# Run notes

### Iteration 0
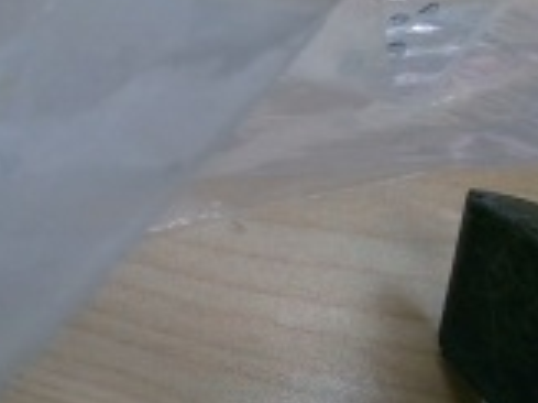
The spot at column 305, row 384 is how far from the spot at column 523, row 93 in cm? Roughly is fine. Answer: Around 6 cm.
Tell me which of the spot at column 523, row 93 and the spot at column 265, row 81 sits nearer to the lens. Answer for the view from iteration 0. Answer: The spot at column 265, row 81.
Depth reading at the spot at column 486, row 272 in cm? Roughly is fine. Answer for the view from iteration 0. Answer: Around 8 cm.

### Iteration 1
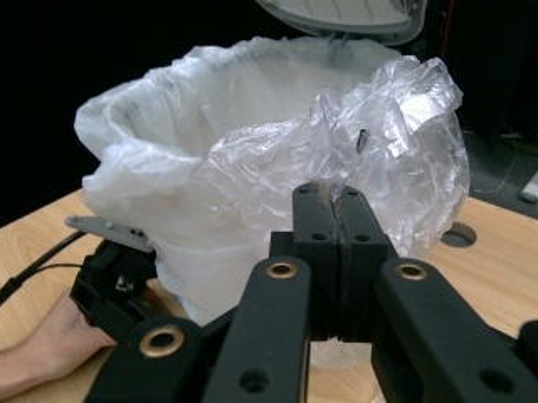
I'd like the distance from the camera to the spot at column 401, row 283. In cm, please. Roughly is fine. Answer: Around 7 cm.
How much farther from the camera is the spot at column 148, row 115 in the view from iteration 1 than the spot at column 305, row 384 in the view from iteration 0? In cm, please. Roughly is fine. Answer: 19 cm.

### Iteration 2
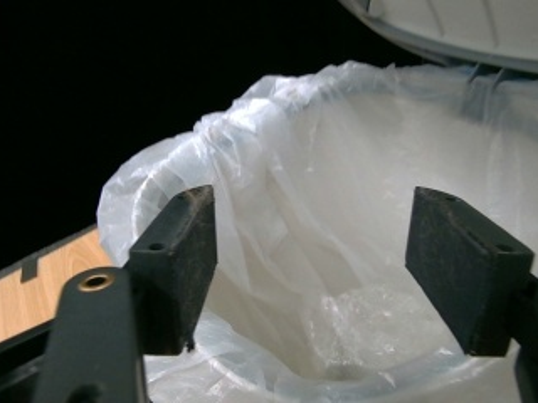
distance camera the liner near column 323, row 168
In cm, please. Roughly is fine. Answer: Around 25 cm.
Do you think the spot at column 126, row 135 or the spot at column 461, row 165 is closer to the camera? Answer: The spot at column 461, row 165.
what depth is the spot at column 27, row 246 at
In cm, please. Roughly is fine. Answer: Around 79 cm.
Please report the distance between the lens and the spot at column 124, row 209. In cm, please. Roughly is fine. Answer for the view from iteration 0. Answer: Around 9 cm.
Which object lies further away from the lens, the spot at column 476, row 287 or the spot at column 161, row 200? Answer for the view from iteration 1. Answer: The spot at column 476, row 287.

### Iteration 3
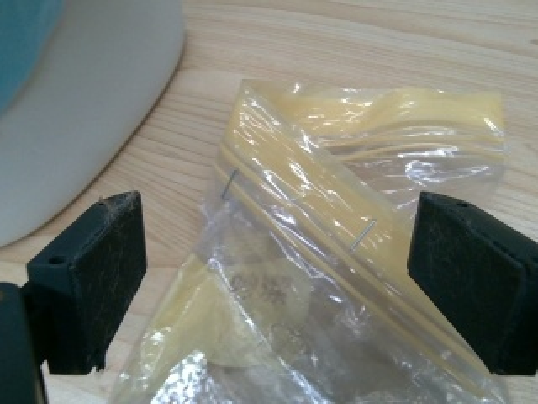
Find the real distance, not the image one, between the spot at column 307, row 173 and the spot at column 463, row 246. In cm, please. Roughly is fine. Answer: Around 5 cm.
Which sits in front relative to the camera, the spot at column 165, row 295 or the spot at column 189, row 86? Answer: The spot at column 165, row 295.
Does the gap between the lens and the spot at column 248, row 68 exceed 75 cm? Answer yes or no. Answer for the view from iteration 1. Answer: No.
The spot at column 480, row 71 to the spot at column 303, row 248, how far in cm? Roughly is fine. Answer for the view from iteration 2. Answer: Around 16 cm.
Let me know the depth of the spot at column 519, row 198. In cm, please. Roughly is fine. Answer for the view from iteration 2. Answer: Around 19 cm.
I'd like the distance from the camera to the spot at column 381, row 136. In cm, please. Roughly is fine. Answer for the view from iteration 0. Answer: Around 11 cm.
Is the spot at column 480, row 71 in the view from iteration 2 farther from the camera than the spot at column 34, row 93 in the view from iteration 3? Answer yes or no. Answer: Yes.
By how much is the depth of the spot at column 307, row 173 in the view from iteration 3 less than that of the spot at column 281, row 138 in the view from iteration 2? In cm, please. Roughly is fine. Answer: 12 cm.
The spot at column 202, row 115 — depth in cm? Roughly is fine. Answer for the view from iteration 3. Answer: Around 18 cm.
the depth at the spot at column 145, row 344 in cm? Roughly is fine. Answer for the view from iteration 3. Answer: Around 13 cm.
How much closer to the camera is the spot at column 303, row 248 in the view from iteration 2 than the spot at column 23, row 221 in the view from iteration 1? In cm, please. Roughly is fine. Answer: 33 cm.
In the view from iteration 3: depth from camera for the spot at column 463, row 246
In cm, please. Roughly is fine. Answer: Around 8 cm.
